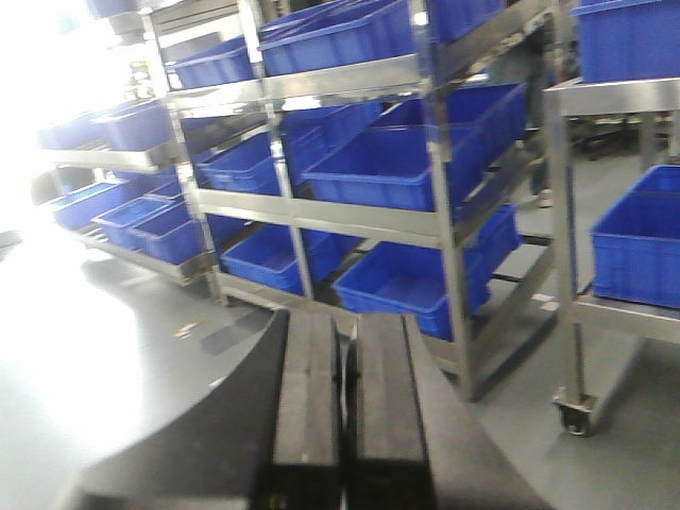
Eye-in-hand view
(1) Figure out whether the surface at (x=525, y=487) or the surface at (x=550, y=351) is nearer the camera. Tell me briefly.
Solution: Pretty sure it's the surface at (x=525, y=487).
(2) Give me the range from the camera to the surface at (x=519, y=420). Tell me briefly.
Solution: 1.44m.
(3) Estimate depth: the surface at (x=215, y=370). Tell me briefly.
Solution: It's 1.93m away.
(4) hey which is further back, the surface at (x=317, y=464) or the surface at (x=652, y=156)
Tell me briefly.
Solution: The surface at (x=652, y=156) is farther.
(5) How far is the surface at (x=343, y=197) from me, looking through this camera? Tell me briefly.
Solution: It's 1.62m away.
